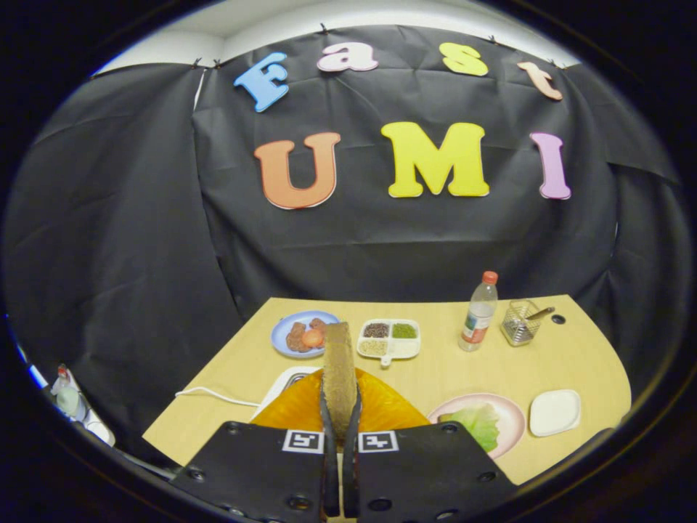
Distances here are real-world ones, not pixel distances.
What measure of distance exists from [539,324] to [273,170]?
3.192 ft

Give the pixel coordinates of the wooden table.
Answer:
(568, 363)

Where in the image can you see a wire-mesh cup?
(520, 321)

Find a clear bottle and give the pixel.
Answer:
[479,311]

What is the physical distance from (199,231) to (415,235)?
2.562ft

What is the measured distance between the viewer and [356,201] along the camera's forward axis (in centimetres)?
77.3

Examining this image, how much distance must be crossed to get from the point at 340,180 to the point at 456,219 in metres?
0.43

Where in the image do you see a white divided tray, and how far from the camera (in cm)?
(390, 339), 55.6 cm

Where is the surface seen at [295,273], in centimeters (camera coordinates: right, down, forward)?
(-19.9, 5.1, 85.8)

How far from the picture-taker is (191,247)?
0.69m

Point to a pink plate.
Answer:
[510,418]

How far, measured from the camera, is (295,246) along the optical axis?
0.83 meters

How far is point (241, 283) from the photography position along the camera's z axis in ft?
2.88

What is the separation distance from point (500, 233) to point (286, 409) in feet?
2.92

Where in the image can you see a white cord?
[237,402]

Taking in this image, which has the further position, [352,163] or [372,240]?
[372,240]

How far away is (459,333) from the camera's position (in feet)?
1.85

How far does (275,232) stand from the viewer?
0.81m

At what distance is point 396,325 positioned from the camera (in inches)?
23.93

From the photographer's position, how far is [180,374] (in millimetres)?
587

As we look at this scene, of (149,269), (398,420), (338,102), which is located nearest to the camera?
(398,420)

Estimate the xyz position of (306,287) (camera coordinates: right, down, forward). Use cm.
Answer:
(-16.2, 11.2, 87.7)

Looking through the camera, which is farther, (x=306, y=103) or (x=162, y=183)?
(x=306, y=103)
